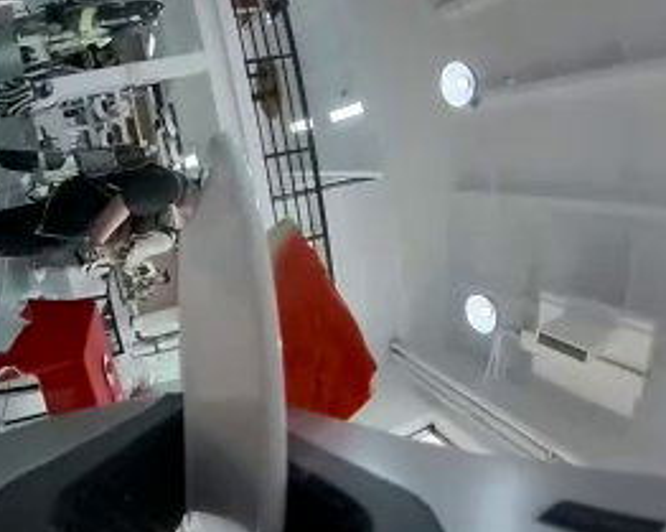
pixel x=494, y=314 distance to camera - 5.1 m
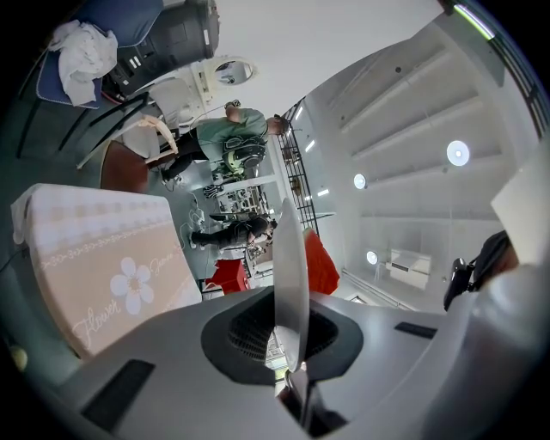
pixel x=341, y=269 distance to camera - 5.5 m
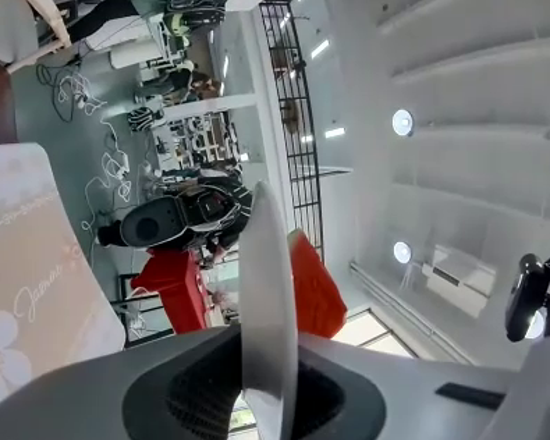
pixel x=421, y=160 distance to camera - 4.4 m
